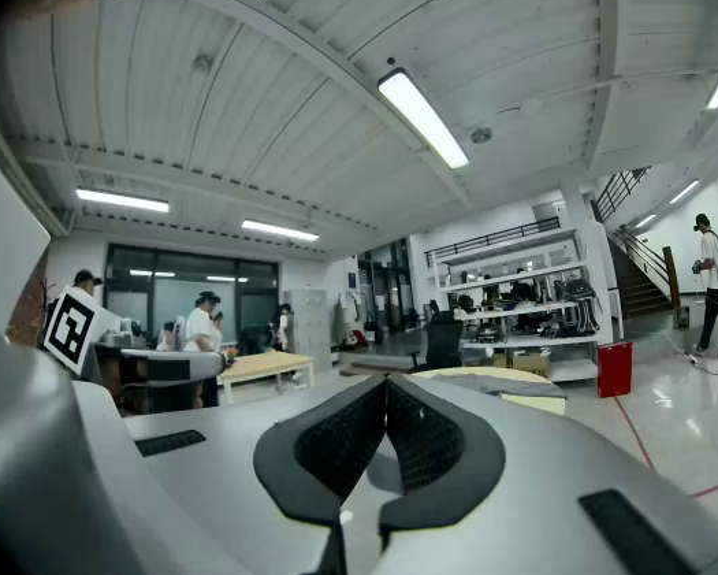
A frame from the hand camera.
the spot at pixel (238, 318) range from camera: 4.1 m
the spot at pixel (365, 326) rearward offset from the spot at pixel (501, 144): 4.3 m
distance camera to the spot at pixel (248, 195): 2.4 m
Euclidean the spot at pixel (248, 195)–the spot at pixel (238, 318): 2.7 m
